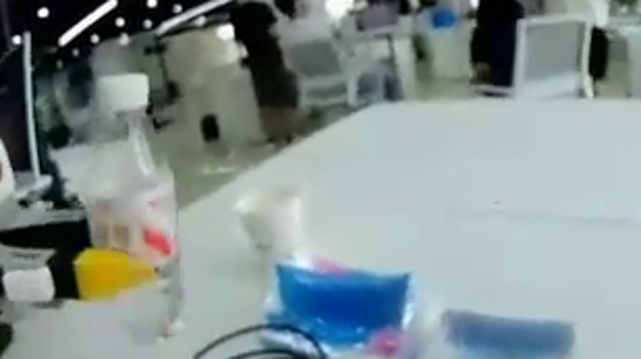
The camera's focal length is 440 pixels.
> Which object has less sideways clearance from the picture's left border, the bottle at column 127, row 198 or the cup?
the bottle
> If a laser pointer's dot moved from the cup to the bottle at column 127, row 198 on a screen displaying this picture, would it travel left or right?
left
